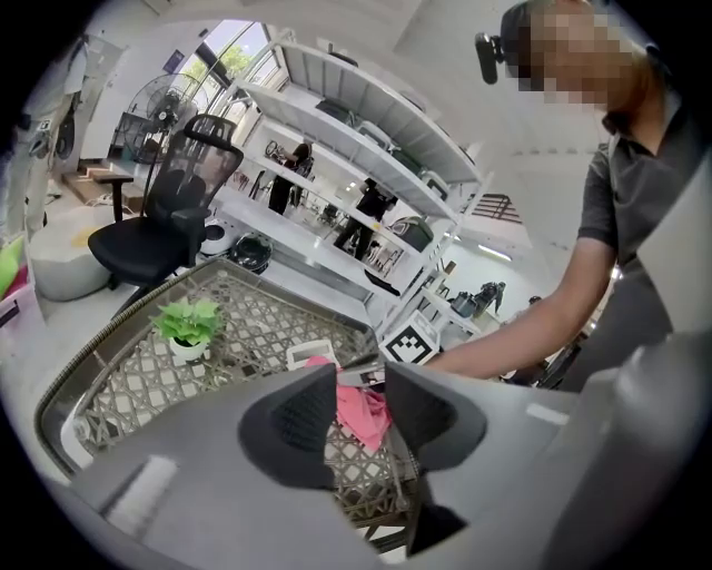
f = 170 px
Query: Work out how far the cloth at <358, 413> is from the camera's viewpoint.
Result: 0.27 meters.
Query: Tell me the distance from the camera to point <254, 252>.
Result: 1.24 meters.
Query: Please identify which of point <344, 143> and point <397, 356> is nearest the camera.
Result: Point <397, 356>.
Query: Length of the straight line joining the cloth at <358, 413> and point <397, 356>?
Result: 0.15 meters.
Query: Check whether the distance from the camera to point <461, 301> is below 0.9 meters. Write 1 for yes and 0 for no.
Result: 0
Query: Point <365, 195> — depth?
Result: 2.07 meters.
